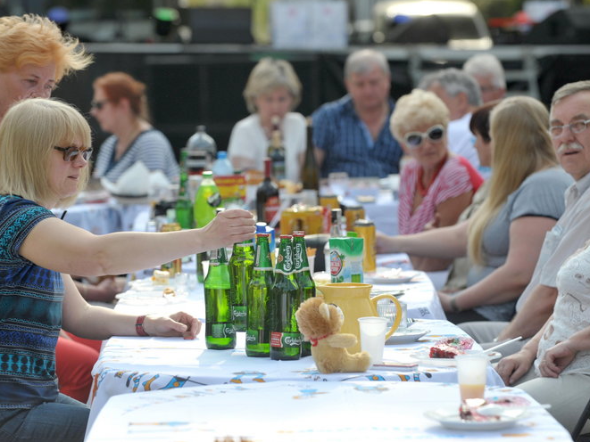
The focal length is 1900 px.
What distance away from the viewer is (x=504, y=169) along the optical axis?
24.3 feet

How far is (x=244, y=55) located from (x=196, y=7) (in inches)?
60.8

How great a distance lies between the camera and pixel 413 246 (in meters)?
8.40

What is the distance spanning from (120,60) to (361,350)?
591 inches

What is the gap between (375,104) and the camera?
44.1 feet

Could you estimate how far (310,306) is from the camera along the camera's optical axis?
159 inches

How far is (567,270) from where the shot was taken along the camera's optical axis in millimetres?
5456

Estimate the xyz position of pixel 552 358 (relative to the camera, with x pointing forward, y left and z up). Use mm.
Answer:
(5373, -728, -390)

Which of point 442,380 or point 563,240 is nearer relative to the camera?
point 442,380

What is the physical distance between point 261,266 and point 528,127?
2955mm

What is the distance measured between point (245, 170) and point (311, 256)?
262 inches

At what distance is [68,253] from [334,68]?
51.1 feet

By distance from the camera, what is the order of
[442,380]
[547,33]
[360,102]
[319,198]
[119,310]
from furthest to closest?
[547,33] > [360,102] > [319,198] > [119,310] > [442,380]

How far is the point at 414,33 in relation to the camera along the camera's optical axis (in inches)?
921

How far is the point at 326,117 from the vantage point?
1353cm

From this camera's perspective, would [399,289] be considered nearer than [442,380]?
No

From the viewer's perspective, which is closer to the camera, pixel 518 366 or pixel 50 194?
pixel 50 194

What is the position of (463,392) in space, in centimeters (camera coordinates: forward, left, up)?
(355, -32, -32)

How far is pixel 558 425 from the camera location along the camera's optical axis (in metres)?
3.34

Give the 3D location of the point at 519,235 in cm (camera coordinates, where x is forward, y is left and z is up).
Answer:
(718, -85, -6)

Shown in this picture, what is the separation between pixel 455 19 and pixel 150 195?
19.2 meters

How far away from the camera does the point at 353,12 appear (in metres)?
37.1

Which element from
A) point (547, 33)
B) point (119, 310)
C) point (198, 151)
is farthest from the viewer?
point (547, 33)
